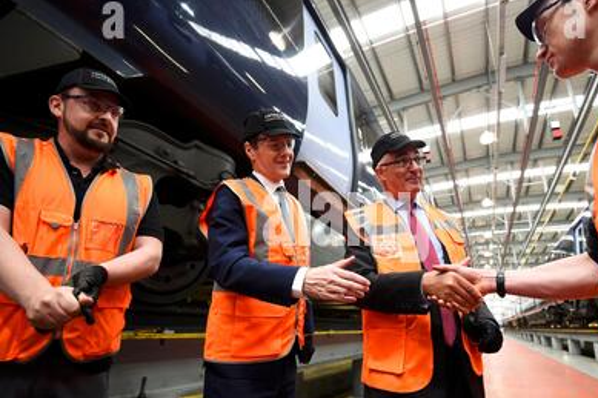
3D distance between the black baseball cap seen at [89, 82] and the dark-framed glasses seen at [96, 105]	0.08 m
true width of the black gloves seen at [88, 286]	0.09 m
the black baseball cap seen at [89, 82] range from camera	1.45 m
